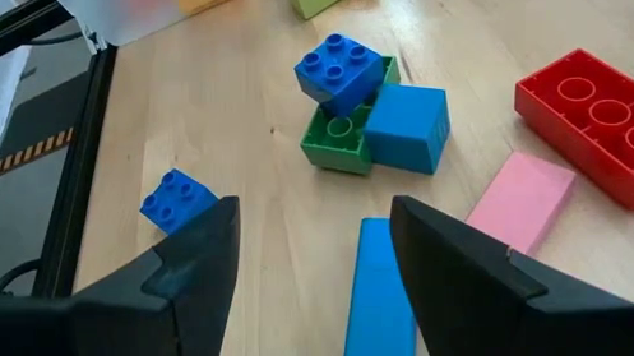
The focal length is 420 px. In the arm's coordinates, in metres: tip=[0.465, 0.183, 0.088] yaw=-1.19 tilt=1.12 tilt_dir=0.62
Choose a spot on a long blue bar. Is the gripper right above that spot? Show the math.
Long blue bar: pixel (379, 300)
Where the gripper would land: (385, 304)
Gap right in the image ≈ -0.001 m
Gap up in the image ≈ 0.002 m
Image right, in the arm's axes = (cos(yaw), sin(yaw)) = (cos(-1.19), sin(-1.19)) = (0.372, -0.928)
Image up, in the arm's axes = (-sin(yaw), cos(yaw)) = (0.928, 0.372)
Move = gap right · image right + gap up · image up = -0.001 · (0.372, -0.928) + 0.002 · (0.928, 0.372) = (0.001, 0.002) m
Goal = tip + move = (0.465, 0.183) + (0.001, 0.002) = (0.466, 0.185) m
Length of the move = √(0.001² + 0.002²) = 0.002 m
Lined up (within 0.02 m)? 0.002 < 0.02, so yes
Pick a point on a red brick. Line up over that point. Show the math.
Red brick: pixel (605, 128)
Where the gripper would land: (385, 304)
Gap right in the image ≈ 0.095 m
Gap up in the image ≈ 0.050 m
Image right, in the arm's axes = (cos(yaw), sin(yaw)) = (cos(-1.19), sin(-1.19)) = (0.372, -0.928)
Image up, in the arm's axes = (-sin(yaw), cos(yaw)) = (0.928, 0.372)
Move = gap right · image right + gap up · image up = 0.095 · (0.372, -0.928) + 0.050 · (0.928, 0.372) = (0.082, -0.070) m
Goal = tip + move = (0.465, 0.183) + (0.082, -0.070) = (0.547, 0.113) m
Length of the move = √(0.082² + (-0.070)²) = 0.108 m
Lined up before the move (within 0.02 m)? 0.108 ≥ 0.02, so no
